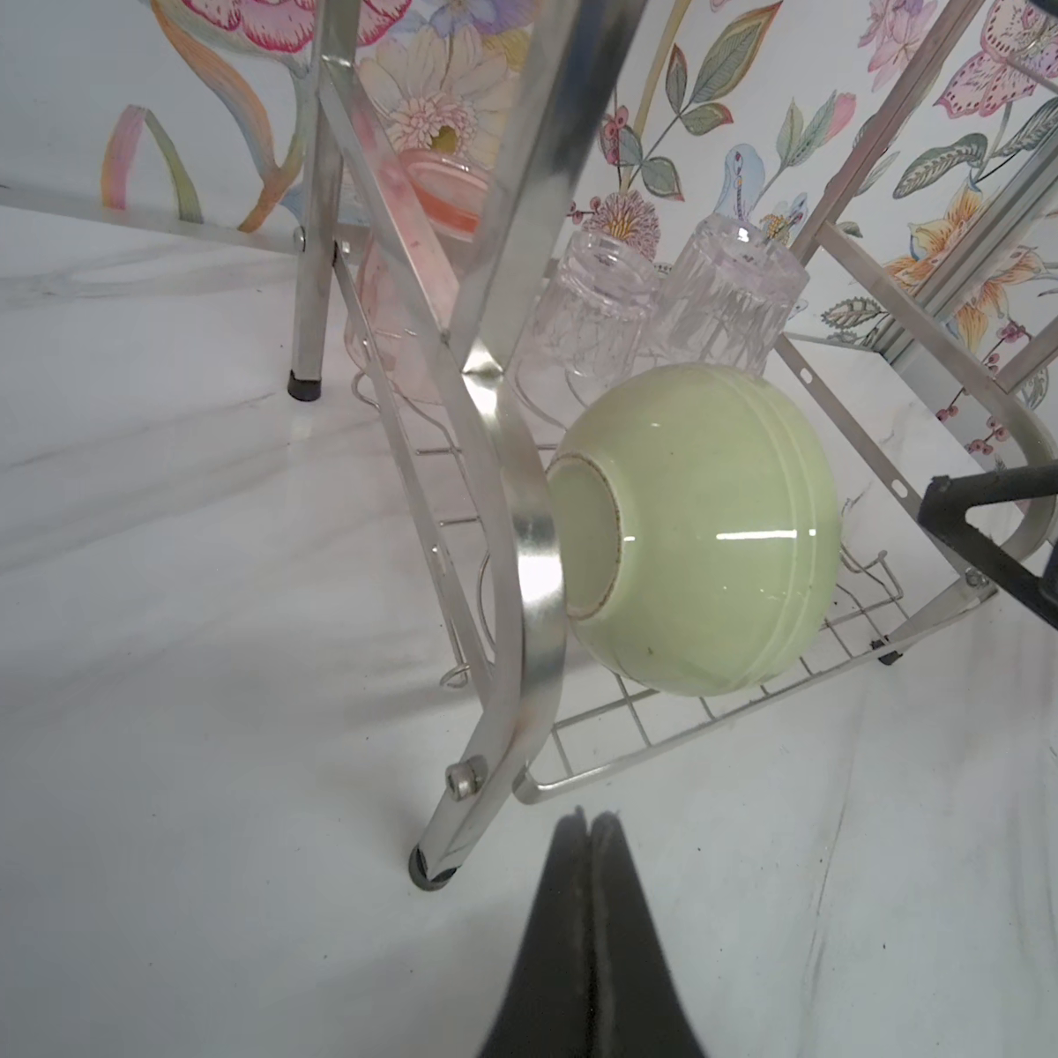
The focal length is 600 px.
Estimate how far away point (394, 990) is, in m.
0.18
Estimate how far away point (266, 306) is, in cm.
34.5
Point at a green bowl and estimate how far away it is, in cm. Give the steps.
Location: (696, 531)
Edges: (673, 364), (723, 694)
Apparent span = sqrt((723 - 673)^2 + (694 - 364)^2) = 334 px
Actual span ≈ 10.1 cm
Distance = focal length * actual span / apparent span = 600 * 10.1 / 334 = 18.1 cm
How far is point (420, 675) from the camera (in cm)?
25.0
